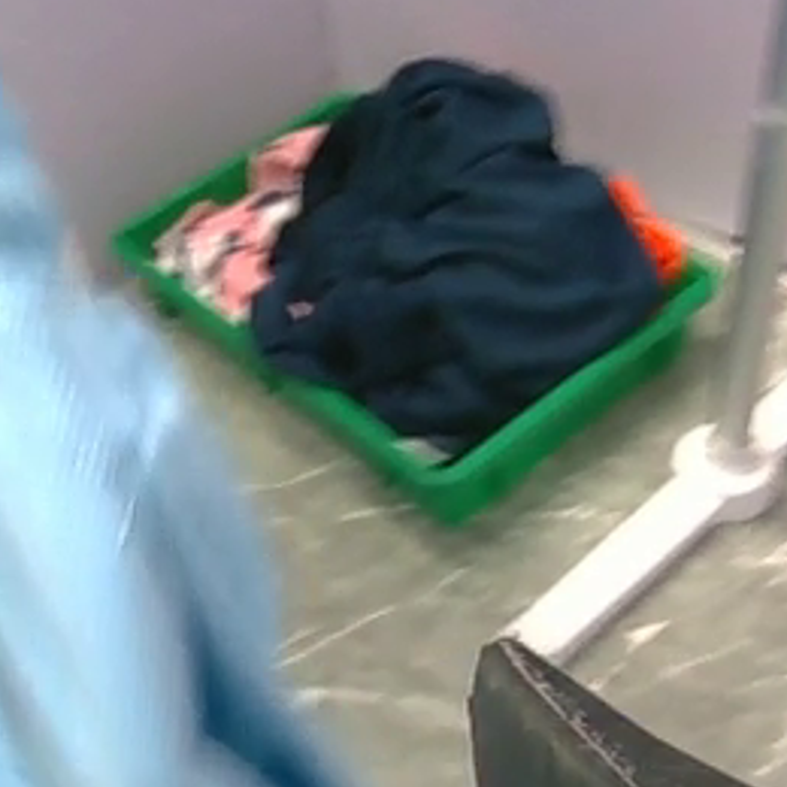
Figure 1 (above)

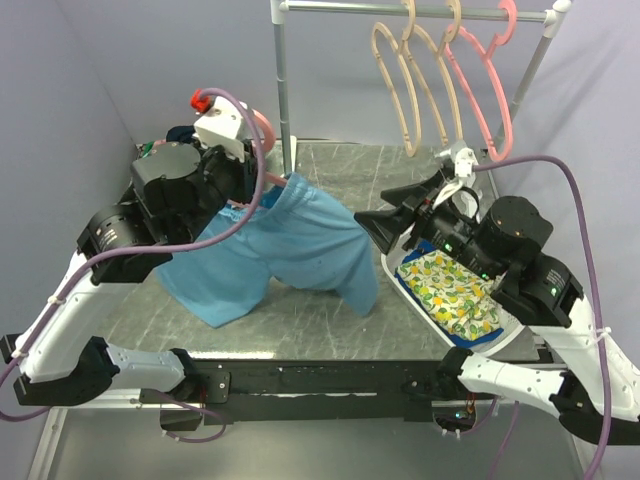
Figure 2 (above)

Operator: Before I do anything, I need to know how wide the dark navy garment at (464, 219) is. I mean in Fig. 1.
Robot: Somewhere near 8.7 inches.
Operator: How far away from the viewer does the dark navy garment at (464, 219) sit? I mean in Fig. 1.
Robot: About 28.8 inches.
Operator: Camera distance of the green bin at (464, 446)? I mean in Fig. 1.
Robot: Its depth is about 29.3 inches.
